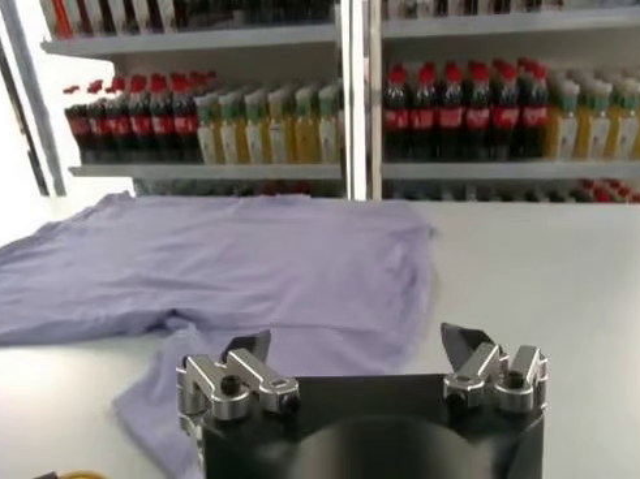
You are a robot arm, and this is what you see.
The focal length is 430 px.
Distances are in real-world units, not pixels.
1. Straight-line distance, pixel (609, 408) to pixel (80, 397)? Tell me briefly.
Looks like 379 millimetres.
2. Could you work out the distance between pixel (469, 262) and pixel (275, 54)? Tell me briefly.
Close to 1222 millimetres.
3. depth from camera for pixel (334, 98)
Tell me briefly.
It's 1180 millimetres away.
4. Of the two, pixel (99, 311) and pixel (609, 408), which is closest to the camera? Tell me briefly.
Pixel (609, 408) is closest.
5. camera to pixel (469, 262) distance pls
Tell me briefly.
Maybe 479 millimetres.
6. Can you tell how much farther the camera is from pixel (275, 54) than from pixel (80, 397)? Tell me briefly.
by 1133 millimetres
